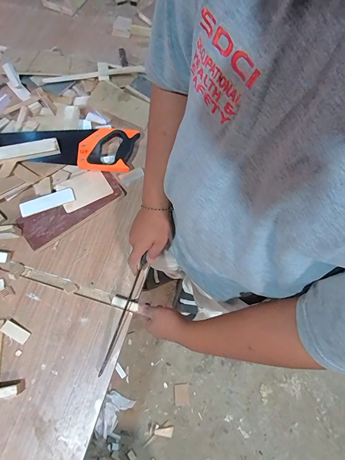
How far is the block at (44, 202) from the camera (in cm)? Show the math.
Edge pixels: (20, 211), (74, 193)
Actual span: about 13.2 cm
Span in pixels = sqrt((74 - 20)^2 + (211 - 193)^2) = 57 px
Focal length: about 260 px
Distance = focal length * actual span / span in pixels = 260 * 13.2 / 57 = 60.2 cm
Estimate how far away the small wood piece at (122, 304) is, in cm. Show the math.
Edge pixels: (111, 299), (138, 308)
Actual span: about 6.0 cm
Span in pixels = sqrt((138 - 111)^2 + (308 - 299)^2) = 28 px
Distance = focal length * actual span / span in pixels = 260 * 6.0 / 28 = 55.7 cm
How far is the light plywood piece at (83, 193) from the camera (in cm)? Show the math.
Edge pixels: (63, 206), (110, 185)
Actual span: about 12.4 cm
Span in pixels = sqrt((110 - 63)^2 + (206 - 185)^2) = 51 px
Distance = focal length * actual span / span in pixels = 260 * 12.4 / 51 = 63.2 cm
